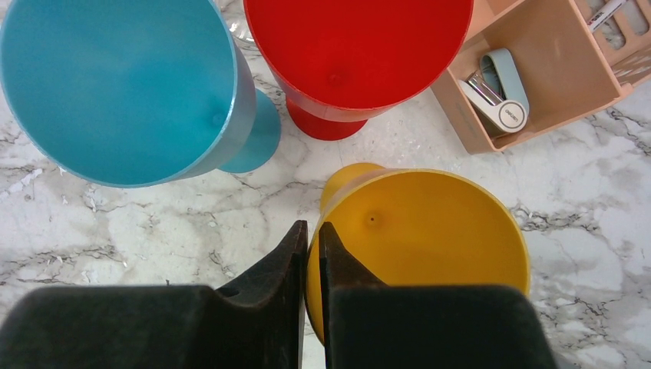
Question: If the blue cup seen at <134, 98> is tapped gently on its right side as the camera sees it, so it shifts a bit, are the yellow cup seen at <426, 227> and the blue cup seen at <134, 98> closer together or further apart afterwards?
Answer: further apart

Question: A scanner reads this picture one horizontal line at a time, beginning with the bottom line. Which of the yellow cup seen at <426, 227> or the blue cup seen at <134, 98> does it reach first?
Answer: the yellow cup

Question: If the gripper moved a little to the left in this view, would it get closer to the blue cup seen at <134, 98>?
Answer: yes

Question: Panning which way, left or right, would carry the yellow cup seen at <426, 227> out of view before it ever reaches the centre?
Answer: left

